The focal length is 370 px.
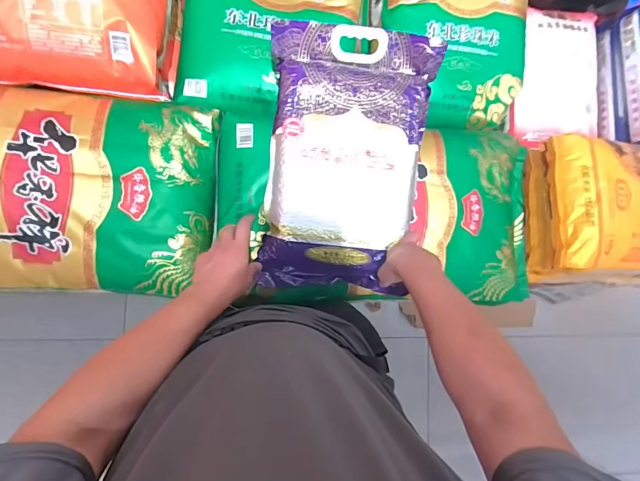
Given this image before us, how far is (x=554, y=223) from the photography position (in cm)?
76.9

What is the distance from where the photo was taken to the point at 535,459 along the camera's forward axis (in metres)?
0.285

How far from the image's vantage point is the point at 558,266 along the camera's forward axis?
2.497 ft

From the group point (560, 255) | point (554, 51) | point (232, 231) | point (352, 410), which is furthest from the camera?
point (554, 51)

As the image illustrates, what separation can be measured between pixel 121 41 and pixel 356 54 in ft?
1.364

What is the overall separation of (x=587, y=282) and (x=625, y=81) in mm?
557

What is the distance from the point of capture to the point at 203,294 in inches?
20.18

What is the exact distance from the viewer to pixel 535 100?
39.62 inches

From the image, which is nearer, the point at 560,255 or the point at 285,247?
the point at 285,247

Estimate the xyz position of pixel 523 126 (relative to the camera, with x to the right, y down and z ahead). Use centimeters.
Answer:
(55.5, -31.1, 101.2)

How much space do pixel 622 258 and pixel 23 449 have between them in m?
0.967

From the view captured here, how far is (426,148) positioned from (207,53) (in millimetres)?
473

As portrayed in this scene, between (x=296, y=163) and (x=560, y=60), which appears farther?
(x=560, y=60)

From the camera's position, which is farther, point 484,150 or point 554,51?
point 554,51

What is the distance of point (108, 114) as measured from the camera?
2.191ft

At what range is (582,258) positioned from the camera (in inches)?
29.20

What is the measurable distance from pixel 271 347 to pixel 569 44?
1.124 metres

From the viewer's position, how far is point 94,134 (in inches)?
25.81

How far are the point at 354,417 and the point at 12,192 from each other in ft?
2.203

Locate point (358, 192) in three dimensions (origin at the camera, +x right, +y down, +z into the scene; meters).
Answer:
(0.069, -0.085, 0.657)

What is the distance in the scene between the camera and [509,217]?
808mm

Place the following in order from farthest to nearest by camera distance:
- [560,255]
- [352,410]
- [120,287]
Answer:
[560,255] → [120,287] → [352,410]

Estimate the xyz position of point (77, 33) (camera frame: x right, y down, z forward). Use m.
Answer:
(-0.415, -0.353, 0.635)
